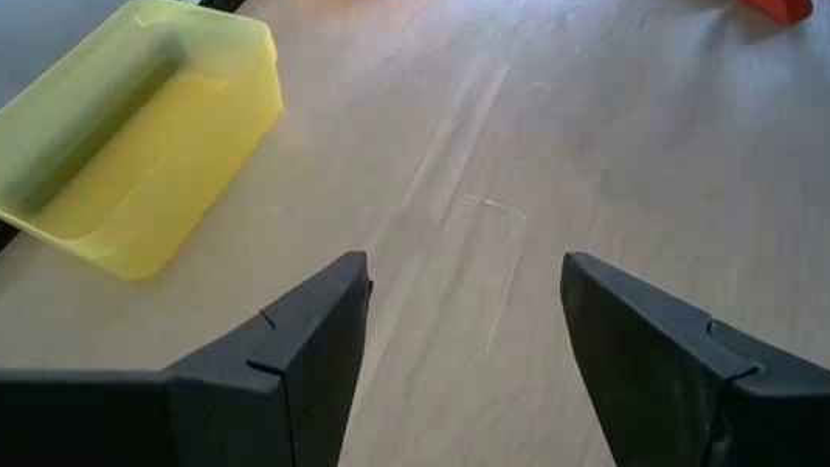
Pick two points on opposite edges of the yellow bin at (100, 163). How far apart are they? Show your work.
Real size ~ 13.6 cm
Opposite edges: (53, 67), (217, 193)
Size in pixels = sqrt((217 - 53)**2 + (193 - 67)**2) = 207 px
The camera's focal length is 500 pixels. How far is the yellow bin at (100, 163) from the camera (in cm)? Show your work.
Depth = focal length * real size / size in pixels = 500 * 13.6 / 207 = 32.9 cm
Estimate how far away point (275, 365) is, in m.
0.062
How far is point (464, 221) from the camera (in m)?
0.317
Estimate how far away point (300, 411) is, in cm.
6.6
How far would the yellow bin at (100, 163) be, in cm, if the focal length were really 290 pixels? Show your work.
Depth = focal length * real size / size in pixels = 290 * 13.6 / 207 = 19.1 cm
